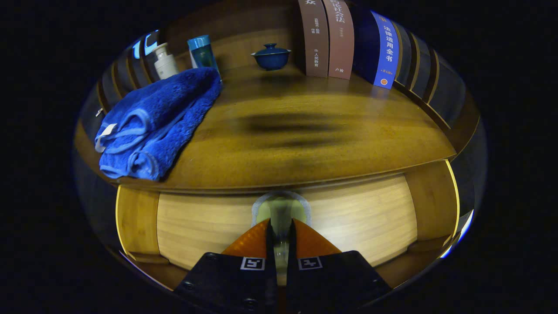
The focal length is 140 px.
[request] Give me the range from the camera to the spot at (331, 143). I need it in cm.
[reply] 11.0
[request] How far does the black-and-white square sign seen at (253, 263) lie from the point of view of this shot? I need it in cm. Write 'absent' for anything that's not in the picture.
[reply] 5.5
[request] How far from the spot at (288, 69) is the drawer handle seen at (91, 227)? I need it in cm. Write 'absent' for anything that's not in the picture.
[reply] absent
